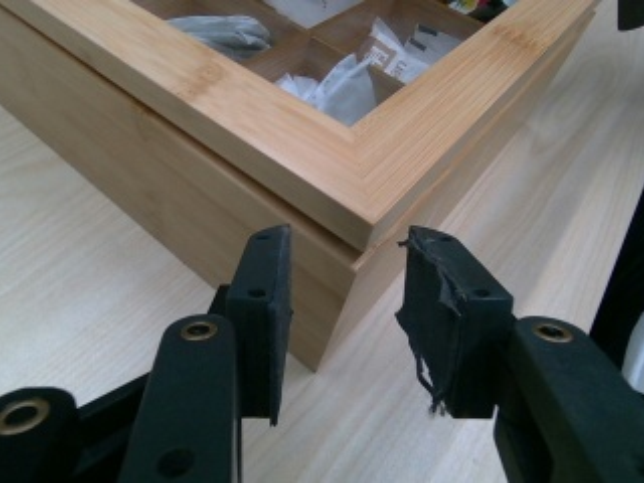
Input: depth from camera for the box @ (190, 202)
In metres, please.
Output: about 0.151 metres
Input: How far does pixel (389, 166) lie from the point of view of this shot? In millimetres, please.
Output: about 112 millimetres
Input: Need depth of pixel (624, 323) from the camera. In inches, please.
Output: about 10.8 inches
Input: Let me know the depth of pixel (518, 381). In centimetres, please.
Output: about 6.8 centimetres
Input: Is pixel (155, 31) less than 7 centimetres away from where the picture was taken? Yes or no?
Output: no
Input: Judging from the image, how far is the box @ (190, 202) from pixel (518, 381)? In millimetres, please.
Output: about 118 millimetres
